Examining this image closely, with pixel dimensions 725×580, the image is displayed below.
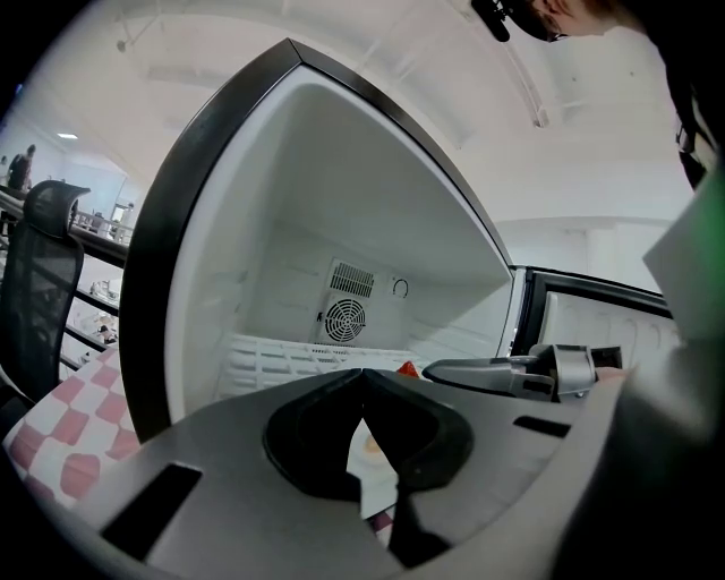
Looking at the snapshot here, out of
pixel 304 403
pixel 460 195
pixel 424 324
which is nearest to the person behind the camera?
pixel 304 403

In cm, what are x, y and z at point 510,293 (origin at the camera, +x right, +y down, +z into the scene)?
(25.0, 1.0, 23.6)

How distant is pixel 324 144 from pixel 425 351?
1.232 ft

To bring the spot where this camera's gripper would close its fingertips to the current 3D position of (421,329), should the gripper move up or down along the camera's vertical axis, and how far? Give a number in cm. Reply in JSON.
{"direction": "down", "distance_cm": 3.8}

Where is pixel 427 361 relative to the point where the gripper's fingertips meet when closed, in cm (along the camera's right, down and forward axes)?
(12.5, 9.8, 21.0)

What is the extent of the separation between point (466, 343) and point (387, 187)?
29.2cm

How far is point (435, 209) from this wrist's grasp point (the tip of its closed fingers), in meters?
0.134

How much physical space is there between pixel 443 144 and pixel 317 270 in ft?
10.126

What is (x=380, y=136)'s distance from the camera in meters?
0.078

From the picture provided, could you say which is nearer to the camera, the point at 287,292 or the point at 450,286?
the point at 287,292

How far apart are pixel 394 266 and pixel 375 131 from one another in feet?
0.907

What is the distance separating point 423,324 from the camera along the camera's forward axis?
0.362 m

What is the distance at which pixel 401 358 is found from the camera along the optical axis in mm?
312

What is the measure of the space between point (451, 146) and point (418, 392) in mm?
3203

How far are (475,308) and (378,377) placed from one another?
273mm

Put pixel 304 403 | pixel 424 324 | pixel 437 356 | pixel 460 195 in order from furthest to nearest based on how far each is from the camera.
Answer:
1. pixel 424 324
2. pixel 437 356
3. pixel 460 195
4. pixel 304 403

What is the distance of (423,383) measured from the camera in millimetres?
78

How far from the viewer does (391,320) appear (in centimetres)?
36.9

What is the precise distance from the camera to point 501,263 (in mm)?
191

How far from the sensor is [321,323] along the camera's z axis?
28.0 cm

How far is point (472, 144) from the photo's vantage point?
177.6cm

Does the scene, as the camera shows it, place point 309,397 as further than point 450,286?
No

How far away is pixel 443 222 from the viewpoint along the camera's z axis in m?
0.148

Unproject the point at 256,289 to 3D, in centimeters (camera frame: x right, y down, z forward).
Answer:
(-15.2, 0.2, 22.3)

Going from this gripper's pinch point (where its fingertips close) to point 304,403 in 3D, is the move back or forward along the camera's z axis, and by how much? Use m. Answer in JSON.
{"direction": "back", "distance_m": 0.047}

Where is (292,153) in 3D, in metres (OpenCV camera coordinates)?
(-0.046, -0.090, 0.092)
